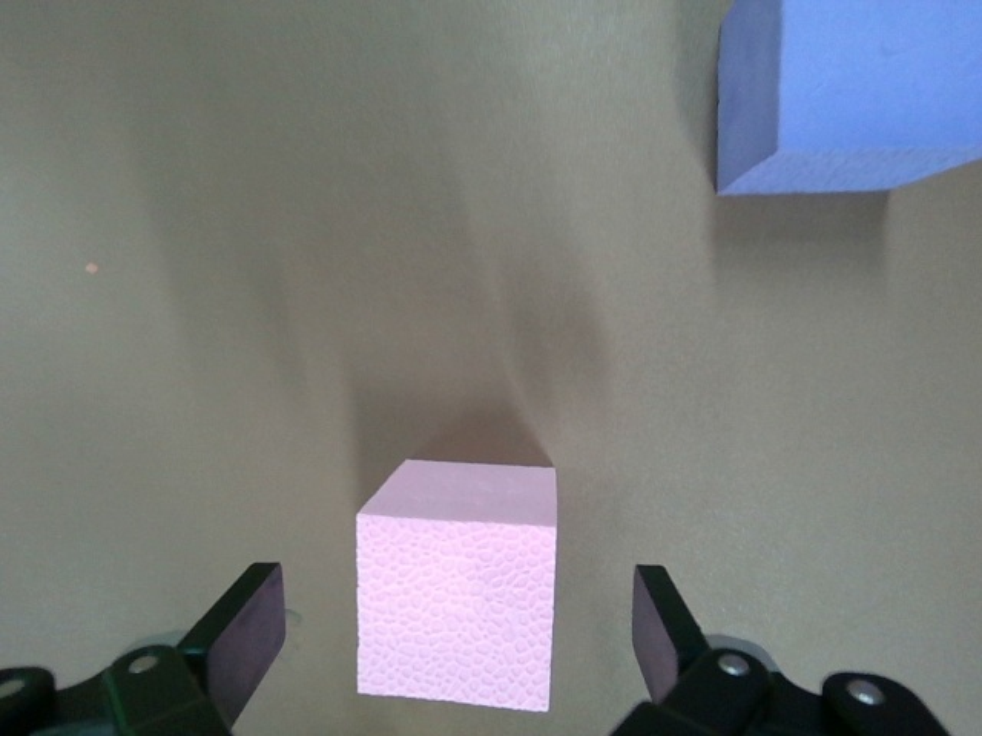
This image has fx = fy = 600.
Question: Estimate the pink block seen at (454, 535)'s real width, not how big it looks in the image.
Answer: Probably around 5.6 cm.

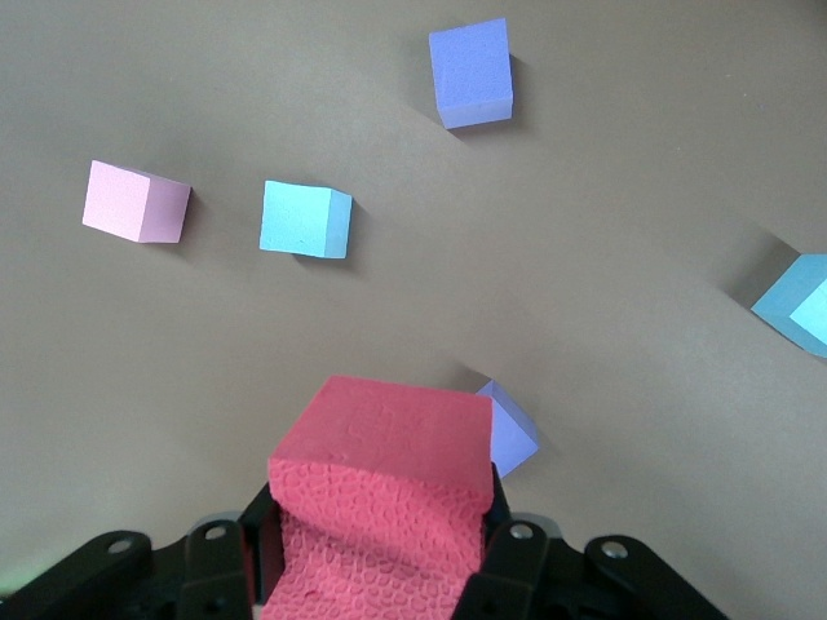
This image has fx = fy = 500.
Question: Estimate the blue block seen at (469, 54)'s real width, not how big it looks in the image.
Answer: Probably around 5.8 cm.

